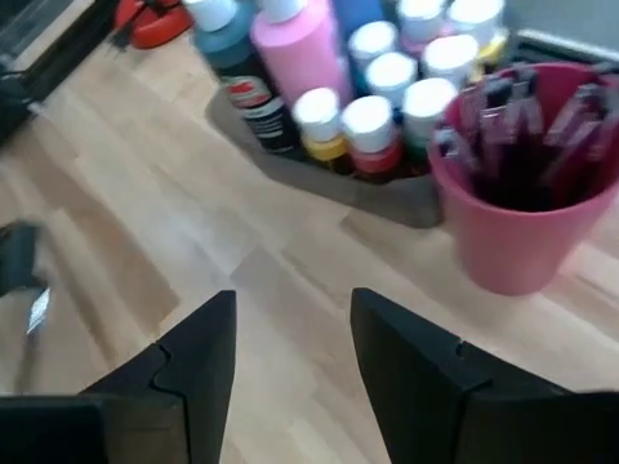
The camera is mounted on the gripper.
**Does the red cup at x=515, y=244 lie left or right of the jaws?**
Right.

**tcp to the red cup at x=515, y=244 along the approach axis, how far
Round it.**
About 0.08m.

